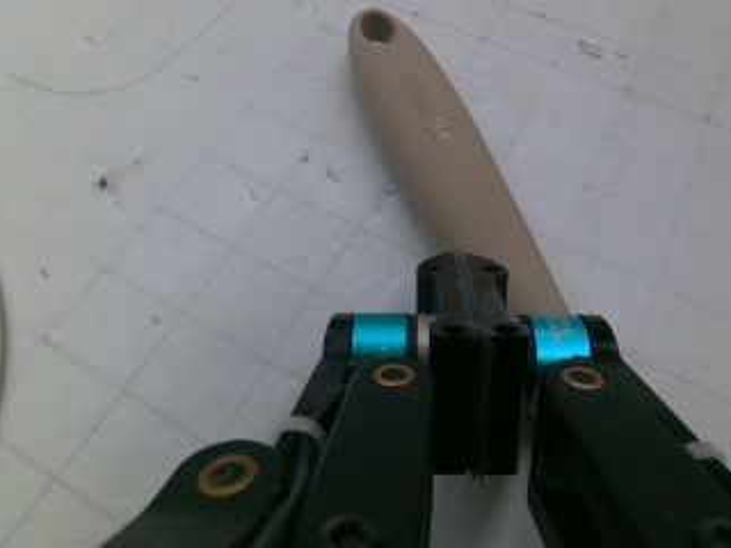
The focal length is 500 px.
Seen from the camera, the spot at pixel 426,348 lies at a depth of 0.07m.
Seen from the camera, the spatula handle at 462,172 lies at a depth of 0.10m.
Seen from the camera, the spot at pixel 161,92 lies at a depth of 0.15m.
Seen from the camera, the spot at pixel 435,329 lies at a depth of 0.07m.
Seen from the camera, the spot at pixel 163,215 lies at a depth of 0.13m.
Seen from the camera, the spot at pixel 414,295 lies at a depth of 0.11m.
